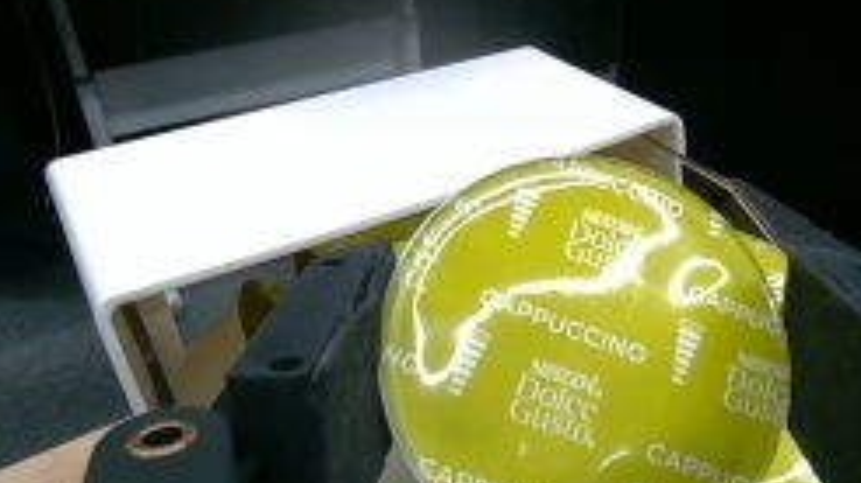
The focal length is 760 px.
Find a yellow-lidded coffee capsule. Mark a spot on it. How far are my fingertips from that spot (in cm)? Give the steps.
Where the fingertips would meet: pixel (579, 306), depth ≈ 11.4 cm
Yellow-lidded coffee capsule: pixel (582, 355), depth ≈ 8.2 cm
Forward = object depth - fingertip depth = 8.2 - 11.4 = -3.2 cm
Right of the fingertips ≈ -0.2 cm
Down from the fingertips ≈ 0.3 cm
Straight-line distance = sqrt(forward^2 + right^2 + down^2) = sqrt((-3.2)^2 + (-0.2)^2 + 0.3^2) = 3.2 cm
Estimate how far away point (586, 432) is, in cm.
8.0
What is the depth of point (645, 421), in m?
0.08
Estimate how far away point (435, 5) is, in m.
2.06
